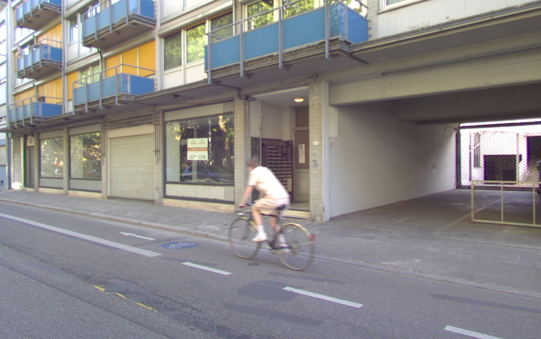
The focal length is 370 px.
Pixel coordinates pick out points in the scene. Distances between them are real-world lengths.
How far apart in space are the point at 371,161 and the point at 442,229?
3.84 m

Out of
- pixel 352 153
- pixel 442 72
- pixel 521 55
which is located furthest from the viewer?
pixel 352 153

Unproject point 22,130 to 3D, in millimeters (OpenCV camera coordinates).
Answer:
(-14161, -2170, 20179)

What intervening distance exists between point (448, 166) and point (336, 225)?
1208 centimetres

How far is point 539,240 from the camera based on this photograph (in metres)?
6.94

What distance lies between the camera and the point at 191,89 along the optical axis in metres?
10.7

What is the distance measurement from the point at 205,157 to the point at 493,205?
920cm

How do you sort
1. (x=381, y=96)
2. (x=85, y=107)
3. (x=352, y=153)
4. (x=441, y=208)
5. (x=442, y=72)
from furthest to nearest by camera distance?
(x=85, y=107), (x=441, y=208), (x=352, y=153), (x=381, y=96), (x=442, y=72)

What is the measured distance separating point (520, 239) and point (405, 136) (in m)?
7.36

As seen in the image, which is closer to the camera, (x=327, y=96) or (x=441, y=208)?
(x=327, y=96)

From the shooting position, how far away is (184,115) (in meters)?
12.4

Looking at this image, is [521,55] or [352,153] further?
[352,153]

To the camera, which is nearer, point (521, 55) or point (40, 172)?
point (521, 55)

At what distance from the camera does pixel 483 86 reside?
25.4 ft

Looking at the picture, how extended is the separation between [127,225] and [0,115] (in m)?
21.7

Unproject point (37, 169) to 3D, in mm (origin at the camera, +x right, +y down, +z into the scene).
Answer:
(-13469, 27, 20504)

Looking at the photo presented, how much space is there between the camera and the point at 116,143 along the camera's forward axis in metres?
15.2

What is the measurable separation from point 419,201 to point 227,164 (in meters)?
11.3

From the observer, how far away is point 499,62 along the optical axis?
7.43 metres

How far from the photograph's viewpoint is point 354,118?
10757 millimetres

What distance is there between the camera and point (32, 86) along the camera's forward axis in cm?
2098

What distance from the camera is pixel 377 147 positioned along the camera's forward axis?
11.9 m

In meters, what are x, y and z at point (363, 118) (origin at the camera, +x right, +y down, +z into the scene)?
(2.72, -1.46, 11.23)
